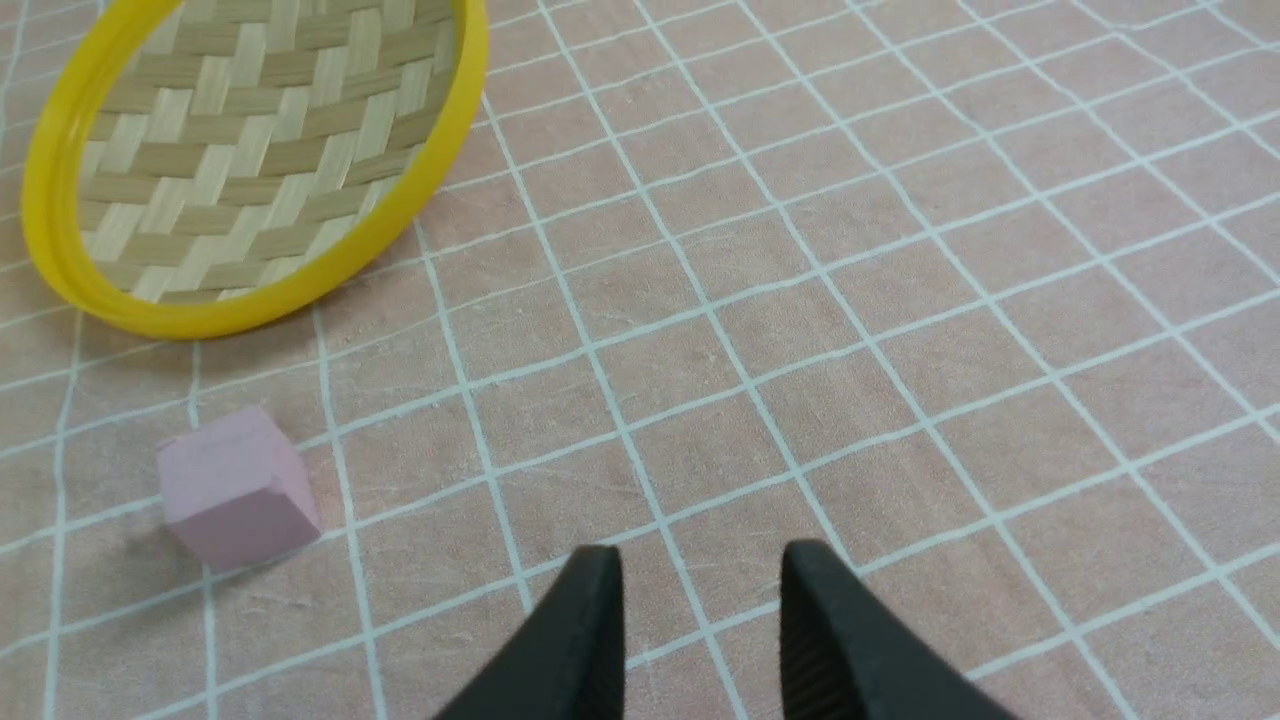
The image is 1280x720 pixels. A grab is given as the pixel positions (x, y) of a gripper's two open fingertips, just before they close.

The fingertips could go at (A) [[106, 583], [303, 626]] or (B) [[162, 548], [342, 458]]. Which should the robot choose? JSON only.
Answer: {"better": "B", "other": "slips"}

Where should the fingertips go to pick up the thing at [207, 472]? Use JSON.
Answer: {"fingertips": [[167, 539], [338, 468]]}

